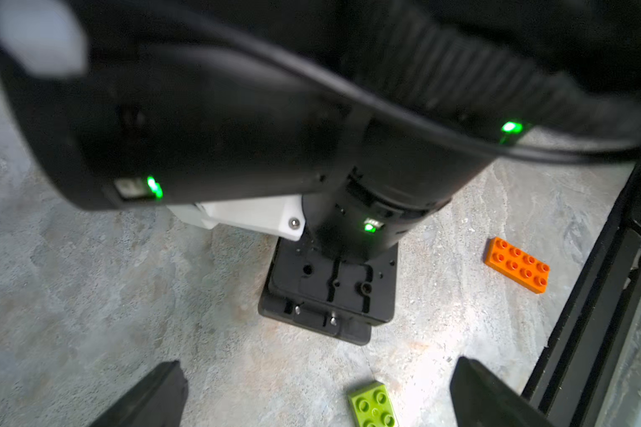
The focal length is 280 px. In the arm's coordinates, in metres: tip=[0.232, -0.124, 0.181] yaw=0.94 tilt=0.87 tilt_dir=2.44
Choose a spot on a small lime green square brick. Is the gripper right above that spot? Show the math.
Small lime green square brick: pixel (376, 420)
Where the gripper would land: (299, 352)
Gap right in the picture ≈ 0.065 m
Gap up in the picture ≈ -0.049 m
Picture right, in the arm's axes = (cos(yaw), sin(yaw)) = (cos(0.94), sin(0.94)) = (0.590, 0.808)
Picture up, in the arm's axes = (-sin(yaw), cos(yaw)) = (-0.808, 0.590)
Move = gap right × picture right + gap up × picture up = 0.065 × (0.590, 0.808) + (-0.049) × (-0.808, 0.590) = (0.078, 0.024) m
Target = tip + move = (0.232, -0.124) + (0.078, 0.024) = (0.310, -0.100) m
Length of the move = √(0.078² + 0.024²) = 0.082 m
Lined up (within 0.02 m)? 0.082 ≥ 0.02, so no
